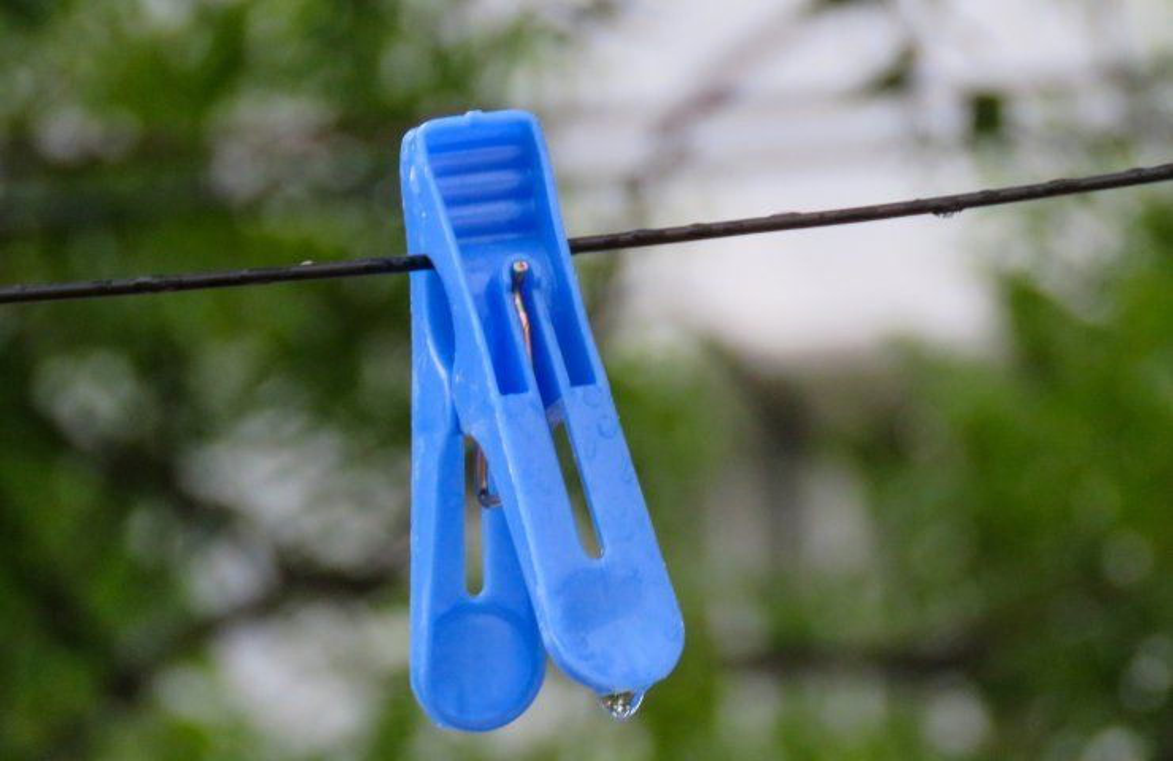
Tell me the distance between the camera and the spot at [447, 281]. Roughly 34.7 centimeters.
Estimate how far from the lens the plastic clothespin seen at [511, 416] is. Roughly 33.4 centimeters.
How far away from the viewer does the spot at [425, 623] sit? Roughly 34.3 centimeters.
